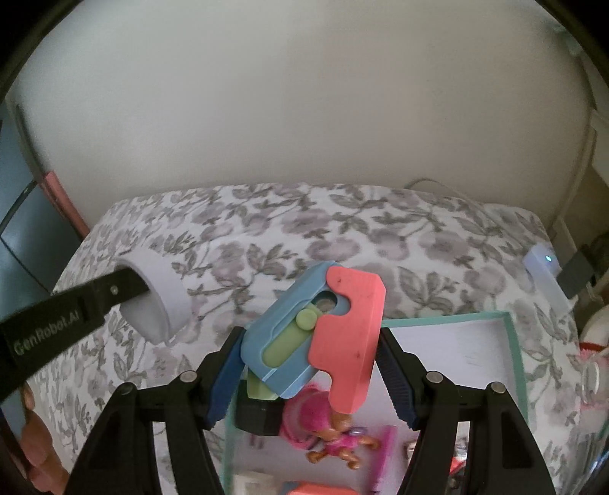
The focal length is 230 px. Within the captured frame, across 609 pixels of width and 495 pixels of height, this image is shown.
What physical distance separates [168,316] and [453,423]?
12.9cm

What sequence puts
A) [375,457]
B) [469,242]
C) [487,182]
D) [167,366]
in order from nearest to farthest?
1. [375,457]
2. [167,366]
3. [469,242]
4. [487,182]

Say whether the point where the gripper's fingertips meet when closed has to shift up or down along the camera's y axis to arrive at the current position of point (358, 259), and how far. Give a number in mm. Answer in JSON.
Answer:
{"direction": "up", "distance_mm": 47}

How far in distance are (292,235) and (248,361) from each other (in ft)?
0.85

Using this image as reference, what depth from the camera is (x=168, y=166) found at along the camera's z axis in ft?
1.65

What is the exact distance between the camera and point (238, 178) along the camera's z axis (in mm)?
485

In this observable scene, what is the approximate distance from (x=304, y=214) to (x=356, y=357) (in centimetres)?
29.9

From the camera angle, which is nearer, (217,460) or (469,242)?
(217,460)

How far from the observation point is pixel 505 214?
11.87 inches

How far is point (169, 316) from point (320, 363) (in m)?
0.08

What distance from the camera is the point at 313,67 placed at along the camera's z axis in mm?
277

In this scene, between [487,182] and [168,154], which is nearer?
[487,182]

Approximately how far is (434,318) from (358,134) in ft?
1.06

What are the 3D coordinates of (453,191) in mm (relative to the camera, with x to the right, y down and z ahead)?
(266, -142, 355)

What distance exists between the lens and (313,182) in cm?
45.1

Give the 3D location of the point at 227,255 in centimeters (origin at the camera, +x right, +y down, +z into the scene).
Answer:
(-12.3, -1.9, 34.1)

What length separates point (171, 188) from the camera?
561mm

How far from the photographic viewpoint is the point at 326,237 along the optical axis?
330 millimetres

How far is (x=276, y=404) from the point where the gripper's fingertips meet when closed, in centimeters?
10.0

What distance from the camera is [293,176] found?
1.479 feet

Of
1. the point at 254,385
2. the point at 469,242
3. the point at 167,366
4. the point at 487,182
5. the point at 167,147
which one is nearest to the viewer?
the point at 254,385

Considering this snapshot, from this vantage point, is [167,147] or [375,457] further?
[167,147]

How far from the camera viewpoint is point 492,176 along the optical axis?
317 mm

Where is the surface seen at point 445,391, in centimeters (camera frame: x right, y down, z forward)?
(4.6, 4.1, 6.1)

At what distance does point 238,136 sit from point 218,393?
47.6cm

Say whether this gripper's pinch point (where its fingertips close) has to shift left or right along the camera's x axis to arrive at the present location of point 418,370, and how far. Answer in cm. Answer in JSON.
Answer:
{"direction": "right", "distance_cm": 4.0}

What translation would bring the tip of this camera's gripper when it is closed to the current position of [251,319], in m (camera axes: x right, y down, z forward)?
(-0.069, 0.025, 0.141)
